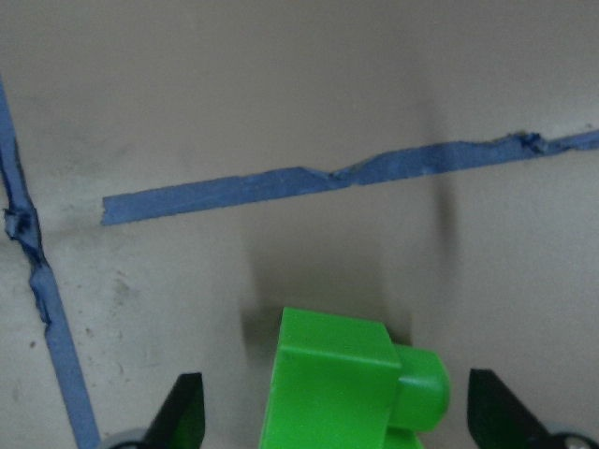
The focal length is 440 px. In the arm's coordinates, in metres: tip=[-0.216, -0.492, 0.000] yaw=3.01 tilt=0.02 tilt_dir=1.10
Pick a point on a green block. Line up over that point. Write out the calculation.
Green block: at (350, 390)
Where the gripper would land: (333, 381)
Error right in the image: about 0.004 m
Error up in the image: about 0.011 m (as if seen from straight overhead; perspective puts the point's pixel below the landing spot)
Image right, in the arm's axes = (cos(yaw), sin(yaw)) = (cos(3.01), sin(3.01)) = (-0.991, 0.131)
Image up, in the arm's axes = (-sin(yaw), cos(yaw)) = (-0.131, -0.991)
Move = error right * image right + error up * image up = 0.004 * (-0.991, 0.131) + 0.011 * (-0.131, -0.991) = (-0.005, -0.010) m
New position = tip + move = (-0.216, -0.492) + (-0.005, -0.010) = (-0.221, -0.502) m
Length of the move = sqrt((-0.005)^2 + (-0.010)^2) = 0.011 m
Lined up before moving (within 0.02 m)? 0.011 < 0.02, so yes
